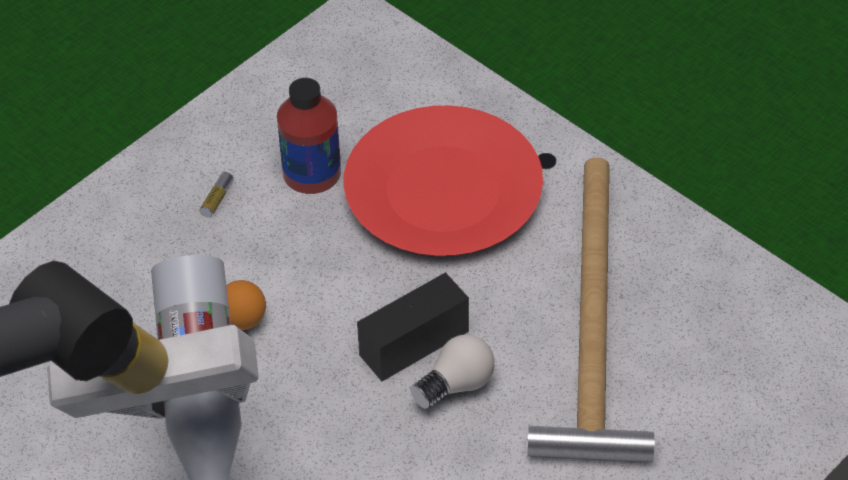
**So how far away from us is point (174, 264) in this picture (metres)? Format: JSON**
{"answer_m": 1.66}

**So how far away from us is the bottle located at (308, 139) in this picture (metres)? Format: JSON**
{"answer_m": 1.96}

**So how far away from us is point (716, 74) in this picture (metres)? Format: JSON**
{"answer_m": 3.01}

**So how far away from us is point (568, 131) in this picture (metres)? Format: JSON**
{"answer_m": 2.07}

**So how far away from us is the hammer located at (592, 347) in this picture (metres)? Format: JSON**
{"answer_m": 1.86}

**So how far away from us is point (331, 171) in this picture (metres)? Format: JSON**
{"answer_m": 2.01}

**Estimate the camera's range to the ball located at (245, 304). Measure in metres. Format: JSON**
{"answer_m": 1.88}

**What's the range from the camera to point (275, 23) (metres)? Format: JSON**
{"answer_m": 3.09}

